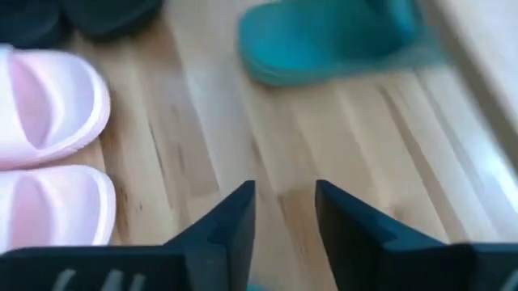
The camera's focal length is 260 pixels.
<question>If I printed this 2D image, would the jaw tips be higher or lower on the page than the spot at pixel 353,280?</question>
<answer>In the 2D image, the jaw tips appear higher than the spot at pixel 353,280.</answer>
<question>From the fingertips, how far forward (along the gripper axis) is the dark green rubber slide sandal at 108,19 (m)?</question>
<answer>I'd say 0.170 metres.</answer>
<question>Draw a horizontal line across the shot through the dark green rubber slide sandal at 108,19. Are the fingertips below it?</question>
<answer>Yes.</answer>
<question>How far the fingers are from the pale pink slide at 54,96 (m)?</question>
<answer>Distance is 0.223 metres.</answer>
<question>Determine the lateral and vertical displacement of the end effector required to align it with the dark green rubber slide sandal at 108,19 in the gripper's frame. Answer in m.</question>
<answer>Aligning the claw with the dark green rubber slide sandal at 108,19 in the end effector's frame takes 0.153 metres left and 0.081 metres up.</answer>
